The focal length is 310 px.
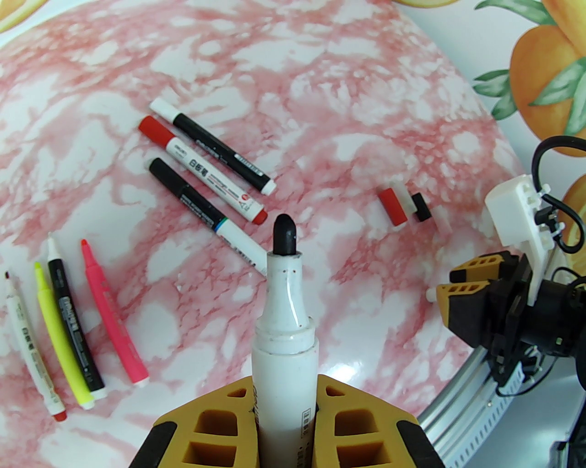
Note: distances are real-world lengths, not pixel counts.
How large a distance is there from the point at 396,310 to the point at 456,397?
0.146 metres

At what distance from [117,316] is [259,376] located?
0.183m

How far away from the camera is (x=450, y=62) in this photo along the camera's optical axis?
484 millimetres

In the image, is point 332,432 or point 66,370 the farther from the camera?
point 66,370

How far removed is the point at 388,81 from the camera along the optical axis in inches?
14.99

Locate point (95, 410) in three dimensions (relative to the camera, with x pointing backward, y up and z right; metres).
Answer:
(-0.177, -0.139, -0.150)

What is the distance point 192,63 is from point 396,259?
304 millimetres

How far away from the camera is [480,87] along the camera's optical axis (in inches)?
19.38

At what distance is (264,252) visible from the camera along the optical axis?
0.244 m

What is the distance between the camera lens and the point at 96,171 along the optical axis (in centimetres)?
23.1

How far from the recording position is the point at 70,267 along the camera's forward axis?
8.01 inches

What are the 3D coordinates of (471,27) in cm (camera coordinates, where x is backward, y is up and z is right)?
(-42.5, 43.4, 38.9)

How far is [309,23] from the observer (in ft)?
1.226

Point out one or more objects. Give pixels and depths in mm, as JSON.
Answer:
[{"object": "white marker barrel", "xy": [286, 328], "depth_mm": 60}]

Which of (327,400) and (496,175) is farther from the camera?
(496,175)

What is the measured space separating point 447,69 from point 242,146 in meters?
0.466

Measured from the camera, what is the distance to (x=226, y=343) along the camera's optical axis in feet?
0.746

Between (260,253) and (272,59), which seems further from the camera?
(272,59)
